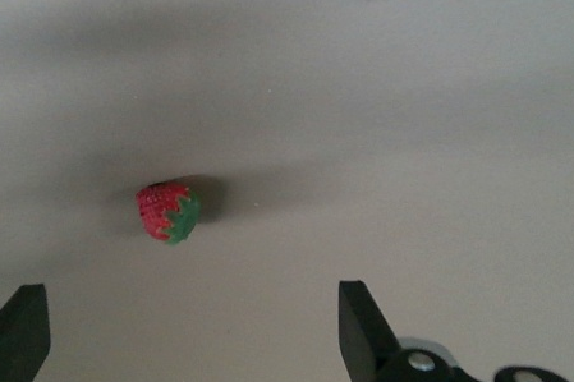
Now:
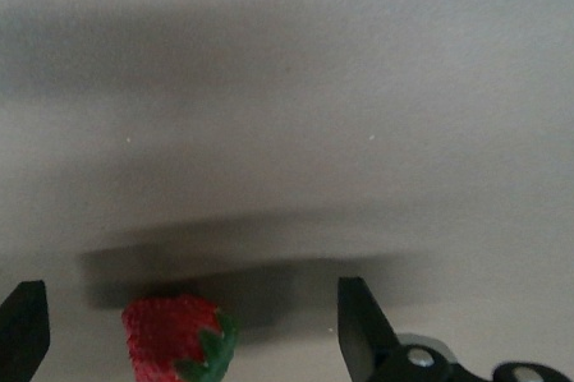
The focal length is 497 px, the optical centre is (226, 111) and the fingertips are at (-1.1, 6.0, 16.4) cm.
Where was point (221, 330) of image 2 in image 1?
[189, 197]
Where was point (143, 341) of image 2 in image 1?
[147, 204]
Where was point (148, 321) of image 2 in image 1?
[150, 196]
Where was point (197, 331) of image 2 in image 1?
[176, 198]
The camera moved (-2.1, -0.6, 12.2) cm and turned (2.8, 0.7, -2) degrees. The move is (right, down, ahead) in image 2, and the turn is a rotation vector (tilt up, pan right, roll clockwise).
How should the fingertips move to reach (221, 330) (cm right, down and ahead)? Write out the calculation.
Match in image 1: (189, 197)
Lens distortion: small
Without the rotation = (189, 197) rotated by (-2.8, -0.7, 2) degrees = (179, 221)
Disparity in y = 221 − 330 = -109 px
Pixels from centre = 221 − 111 = 110 px
Depth = (focal length × move down − pixels from centre × move ahead) ÷ disparity = (497 × (-0.6) − 110 × 12.2) ÷ (-109) = (-298.2 − 1342) ÷ (-109) = -1640.2 ÷ (-109) = 15.0 cm
Right of the camera = (x − centre x) × depth ÷ focal length = (221 − 226) × 15.0 ÷ 497 = -0.2 cm
Down from the camera = (y − centre y) × depth ÷ focal length = (330 − 111) × 15.0 ÷ 497 = 6.6 cm
From the fingertips = (right, down, depth) − fingertips = (-0.2, 6.6, 15.0) − (-1.1, 6.0, 16.4) = (0.9, 0.6, -1.4) cm
Between the fingers? yes
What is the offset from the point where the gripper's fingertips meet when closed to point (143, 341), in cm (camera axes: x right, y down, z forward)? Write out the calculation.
Match in image 1: (147, 204)
Lens distortion: small
Without the rotation = (147, 204) rotated by (-2.8, -0.7, 2) degrees = (136, 227)
Disparity in y = 227 − 341 = -114 px
Pixels from centre = 227 − 111 = 116 px
Depth = (focal length × move down − pixels from centre × move ahead) ÷ disparity = (497 × (-0.6) − 116 × 12.2) ÷ (-114) = (-298.2 − 1415.2) ÷ (-114) = -1713.4 ÷ (-114) = 15.0 cm
Right of the camera = (x − centre x) × depth ÷ focal length = (143 − 226) × 15.0 ÷ 497 = -2.5 cm
Down from the camera = (y − centre y) × depth ÷ focal length = (341 − 111) × 15.0 ÷ 497 = 6.9 cm
From the fingertips = (right, down, depth) − fingertips = (-2.5, 6.9, 15.0) − (-1.1, 6.0, 16.4) = (-1.4, 0.9, -1.4) cm
Between the fingers? yes
